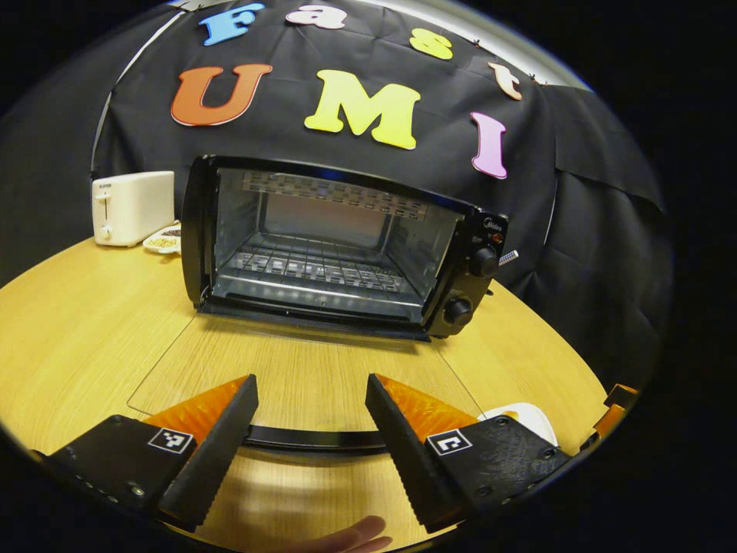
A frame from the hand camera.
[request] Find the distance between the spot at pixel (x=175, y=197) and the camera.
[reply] The camera is 49.5 cm from the spot at pixel (x=175, y=197).
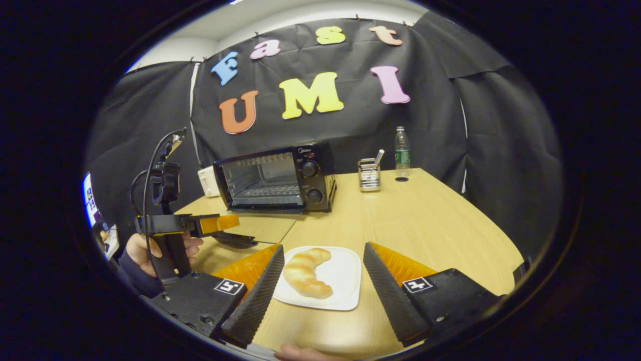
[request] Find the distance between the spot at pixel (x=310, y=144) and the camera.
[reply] The camera is 36.4 cm from the spot at pixel (x=310, y=144).
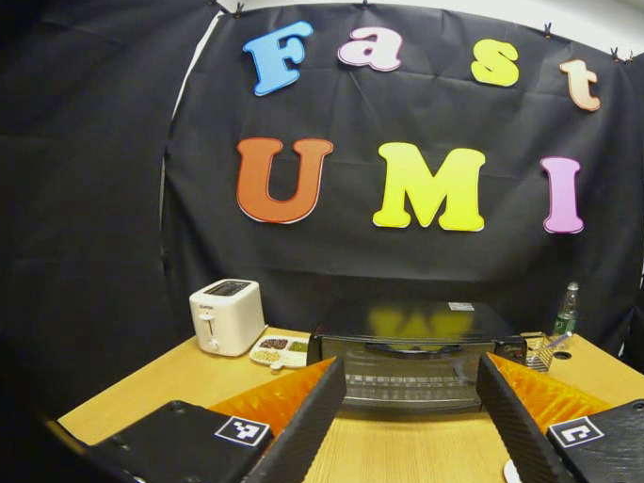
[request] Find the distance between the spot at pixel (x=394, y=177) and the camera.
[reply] The camera is 83.2 cm from the spot at pixel (x=394, y=177).
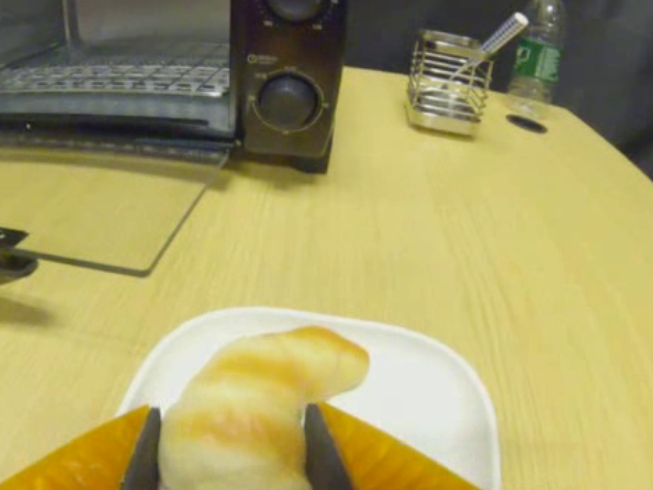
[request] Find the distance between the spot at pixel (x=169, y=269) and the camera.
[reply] The camera is 22.1 cm from the spot at pixel (x=169, y=269).
